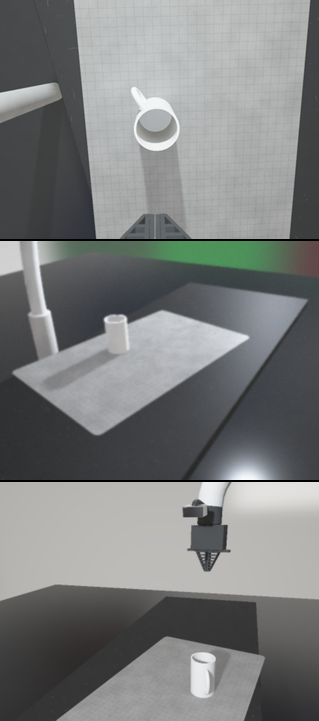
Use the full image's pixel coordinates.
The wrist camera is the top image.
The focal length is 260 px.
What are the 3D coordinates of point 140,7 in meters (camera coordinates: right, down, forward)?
(-0.034, -0.203, 0.467)

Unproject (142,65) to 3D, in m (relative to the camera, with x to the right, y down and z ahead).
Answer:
(-0.033, -0.103, 0.489)

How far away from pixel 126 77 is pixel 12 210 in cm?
133.4

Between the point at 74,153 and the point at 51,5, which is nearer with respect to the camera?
the point at 51,5

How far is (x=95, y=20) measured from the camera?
46.9cm

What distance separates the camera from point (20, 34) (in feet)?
4.053

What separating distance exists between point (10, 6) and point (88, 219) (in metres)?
1.164

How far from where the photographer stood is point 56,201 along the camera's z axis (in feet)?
4.675

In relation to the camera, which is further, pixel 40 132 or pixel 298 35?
pixel 40 132

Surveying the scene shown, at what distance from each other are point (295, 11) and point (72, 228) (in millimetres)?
1485

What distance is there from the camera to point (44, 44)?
1.248 metres

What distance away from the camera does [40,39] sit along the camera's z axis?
124.3 cm

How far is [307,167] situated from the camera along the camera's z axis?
548 mm

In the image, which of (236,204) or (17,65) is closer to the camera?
(236,204)

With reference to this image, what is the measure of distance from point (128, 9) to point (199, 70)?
0.171 m

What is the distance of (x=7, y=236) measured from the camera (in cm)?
145.9

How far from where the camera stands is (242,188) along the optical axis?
552 millimetres

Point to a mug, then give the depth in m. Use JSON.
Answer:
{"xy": [154, 122], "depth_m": 0.509}
